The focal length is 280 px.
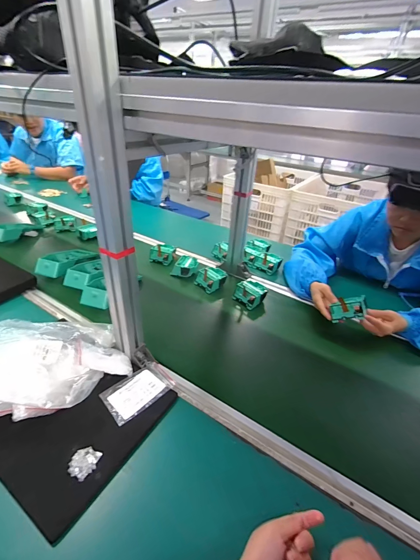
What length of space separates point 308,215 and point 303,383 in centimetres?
113.9

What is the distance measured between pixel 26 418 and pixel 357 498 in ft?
1.699

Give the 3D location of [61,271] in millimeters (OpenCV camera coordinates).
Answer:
(-431, -24, 808)

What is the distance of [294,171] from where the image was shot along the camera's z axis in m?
1.973

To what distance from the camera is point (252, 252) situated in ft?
3.073

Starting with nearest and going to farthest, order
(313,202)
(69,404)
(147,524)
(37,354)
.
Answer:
(147,524)
(69,404)
(37,354)
(313,202)

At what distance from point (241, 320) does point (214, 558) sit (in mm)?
463

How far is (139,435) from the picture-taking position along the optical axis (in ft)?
1.489

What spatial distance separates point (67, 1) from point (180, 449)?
591 millimetres

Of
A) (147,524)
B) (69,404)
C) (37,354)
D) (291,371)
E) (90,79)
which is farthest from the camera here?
(291,371)

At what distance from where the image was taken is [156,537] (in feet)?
1.183

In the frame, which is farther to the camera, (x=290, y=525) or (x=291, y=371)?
(x=291, y=371)

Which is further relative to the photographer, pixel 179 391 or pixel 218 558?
pixel 179 391

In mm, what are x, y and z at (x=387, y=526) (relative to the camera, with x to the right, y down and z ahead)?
(239, 332, 374)

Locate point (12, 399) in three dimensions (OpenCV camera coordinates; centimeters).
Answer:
(-30.6, 18.5, 43.0)

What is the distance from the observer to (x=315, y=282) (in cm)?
75.7

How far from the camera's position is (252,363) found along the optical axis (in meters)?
0.625

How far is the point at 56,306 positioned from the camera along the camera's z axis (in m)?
0.714

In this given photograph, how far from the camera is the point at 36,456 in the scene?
0.416 m

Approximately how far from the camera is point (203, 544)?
356 mm

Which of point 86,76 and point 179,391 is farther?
point 179,391

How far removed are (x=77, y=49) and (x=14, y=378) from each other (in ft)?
1.576

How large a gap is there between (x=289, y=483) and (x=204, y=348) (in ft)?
0.988
